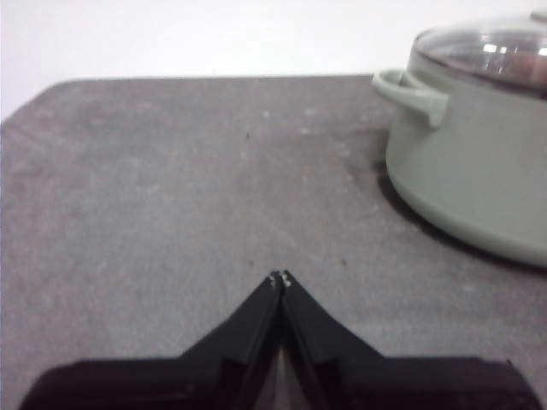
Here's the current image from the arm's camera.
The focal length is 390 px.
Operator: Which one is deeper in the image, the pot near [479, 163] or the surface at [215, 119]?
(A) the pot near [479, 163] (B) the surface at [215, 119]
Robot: (B) the surface at [215, 119]
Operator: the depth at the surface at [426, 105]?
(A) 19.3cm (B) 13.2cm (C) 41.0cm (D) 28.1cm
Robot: (D) 28.1cm
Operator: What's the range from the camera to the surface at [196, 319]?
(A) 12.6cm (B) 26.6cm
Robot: (B) 26.6cm
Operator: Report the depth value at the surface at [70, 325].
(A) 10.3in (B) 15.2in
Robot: (A) 10.3in
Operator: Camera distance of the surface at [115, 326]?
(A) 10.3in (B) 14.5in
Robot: (A) 10.3in
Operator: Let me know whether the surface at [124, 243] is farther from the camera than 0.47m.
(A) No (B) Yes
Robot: (A) No
